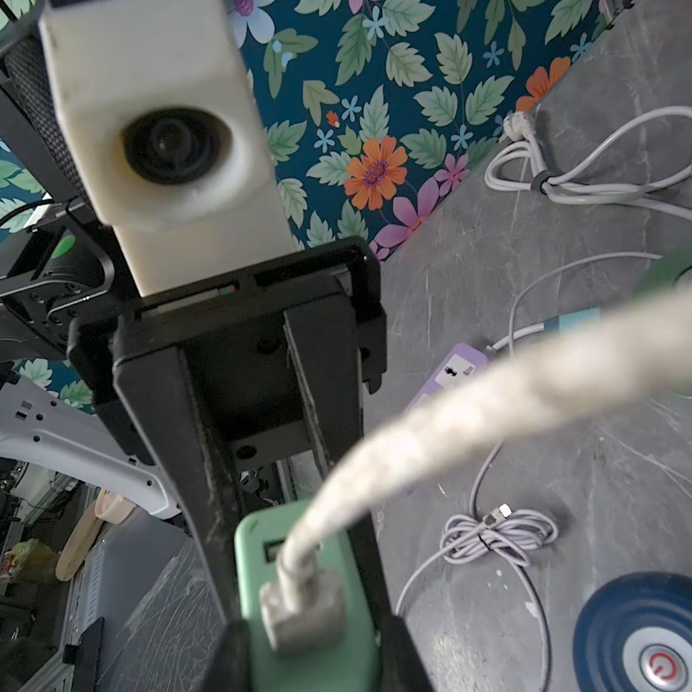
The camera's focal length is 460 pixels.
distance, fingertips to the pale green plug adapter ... 18 millimetres
